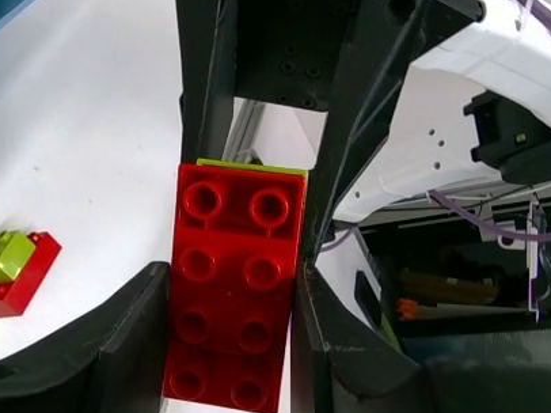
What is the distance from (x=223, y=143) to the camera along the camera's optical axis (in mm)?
196

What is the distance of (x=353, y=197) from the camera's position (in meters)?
0.603

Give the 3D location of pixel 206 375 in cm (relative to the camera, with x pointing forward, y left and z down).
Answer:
(13.6, 1.8, 4.4)

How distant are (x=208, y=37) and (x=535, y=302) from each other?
2.915ft

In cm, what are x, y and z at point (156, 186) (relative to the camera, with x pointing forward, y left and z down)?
(57.0, 12.8, -2.1)

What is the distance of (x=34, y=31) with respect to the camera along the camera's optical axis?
0.450 m

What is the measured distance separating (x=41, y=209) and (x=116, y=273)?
9.9 cm

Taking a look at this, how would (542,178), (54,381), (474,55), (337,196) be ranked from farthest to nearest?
(542,178)
(474,55)
(337,196)
(54,381)

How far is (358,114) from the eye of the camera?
0.518ft

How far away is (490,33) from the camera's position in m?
0.326

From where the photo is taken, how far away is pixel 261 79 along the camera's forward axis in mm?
204

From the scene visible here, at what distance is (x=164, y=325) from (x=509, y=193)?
836 mm

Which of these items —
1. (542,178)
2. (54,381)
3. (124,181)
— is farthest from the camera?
(124,181)

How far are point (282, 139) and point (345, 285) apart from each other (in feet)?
1.118

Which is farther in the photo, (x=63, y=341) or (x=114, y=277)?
(x=114, y=277)

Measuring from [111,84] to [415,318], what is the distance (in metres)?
4.143

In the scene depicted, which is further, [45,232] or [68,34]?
[68,34]

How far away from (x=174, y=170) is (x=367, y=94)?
0.471 meters

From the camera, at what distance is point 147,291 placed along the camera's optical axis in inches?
4.63

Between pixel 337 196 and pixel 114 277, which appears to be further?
pixel 114 277

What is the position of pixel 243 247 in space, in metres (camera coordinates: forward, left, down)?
(0.133, 0.008, 0.010)

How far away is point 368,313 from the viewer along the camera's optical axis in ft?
3.731

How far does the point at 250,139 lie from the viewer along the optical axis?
779mm
